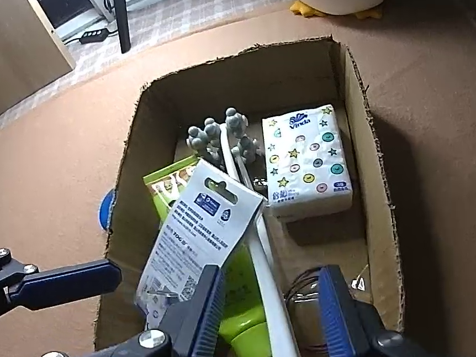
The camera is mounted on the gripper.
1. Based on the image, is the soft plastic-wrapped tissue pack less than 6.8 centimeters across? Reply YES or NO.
YES.
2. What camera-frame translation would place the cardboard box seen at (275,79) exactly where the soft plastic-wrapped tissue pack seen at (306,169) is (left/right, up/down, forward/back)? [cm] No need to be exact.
2 centimeters right; 8 centimeters down; 5 centimeters back.
